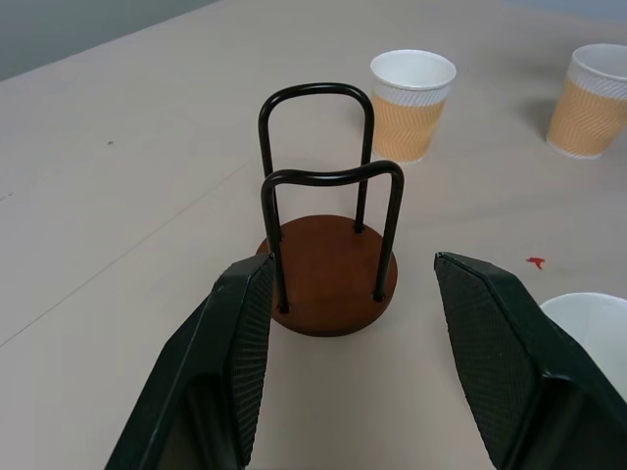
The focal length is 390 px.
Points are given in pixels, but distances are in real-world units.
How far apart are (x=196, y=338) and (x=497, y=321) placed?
0.176 feet

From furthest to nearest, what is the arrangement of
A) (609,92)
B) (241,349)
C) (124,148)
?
1. (124,148)
2. (609,92)
3. (241,349)

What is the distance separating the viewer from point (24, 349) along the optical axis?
25.8 cm

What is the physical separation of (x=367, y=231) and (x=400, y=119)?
107 mm

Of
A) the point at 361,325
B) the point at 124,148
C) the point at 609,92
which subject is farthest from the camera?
the point at 124,148

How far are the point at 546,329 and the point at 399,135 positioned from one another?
0.998ft

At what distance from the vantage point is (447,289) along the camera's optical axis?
0.319ft

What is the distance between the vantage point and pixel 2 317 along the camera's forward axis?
0.276m

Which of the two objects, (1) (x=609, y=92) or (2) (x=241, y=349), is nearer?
(2) (x=241, y=349)

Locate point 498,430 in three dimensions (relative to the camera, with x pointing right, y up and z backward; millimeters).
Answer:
(34, -36, -70)

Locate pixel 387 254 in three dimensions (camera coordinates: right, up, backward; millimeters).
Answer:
(42, -10, -223)

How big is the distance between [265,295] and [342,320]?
0.169 m

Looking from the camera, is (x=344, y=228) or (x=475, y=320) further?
(x=344, y=228)

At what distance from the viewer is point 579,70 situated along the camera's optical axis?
12.91 inches

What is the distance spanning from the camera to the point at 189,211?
0.341m

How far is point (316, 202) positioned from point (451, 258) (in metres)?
0.249

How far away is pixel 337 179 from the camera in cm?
16.1

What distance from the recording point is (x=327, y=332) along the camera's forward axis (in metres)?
0.248

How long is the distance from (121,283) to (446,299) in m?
0.265

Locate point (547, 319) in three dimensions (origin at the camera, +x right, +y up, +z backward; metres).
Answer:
(0.041, -0.015, -0.067)

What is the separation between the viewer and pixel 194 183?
366 mm

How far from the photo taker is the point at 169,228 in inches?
12.95

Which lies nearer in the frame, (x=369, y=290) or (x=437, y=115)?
(x=369, y=290)
